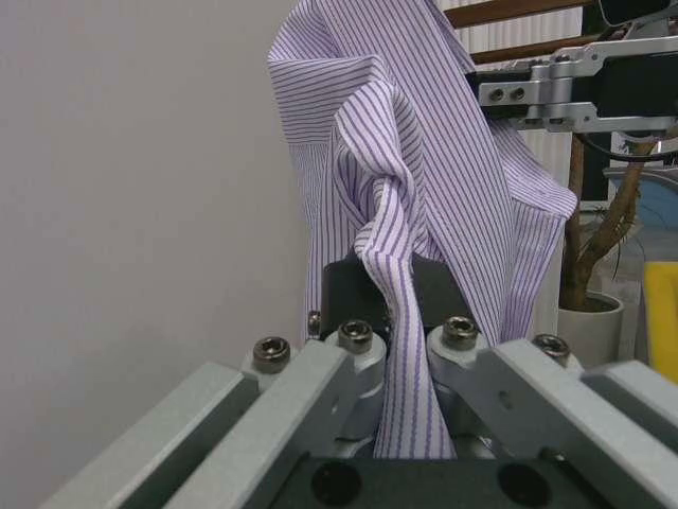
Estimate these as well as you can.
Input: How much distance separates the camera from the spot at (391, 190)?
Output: It's roughly 160mm from the lens.
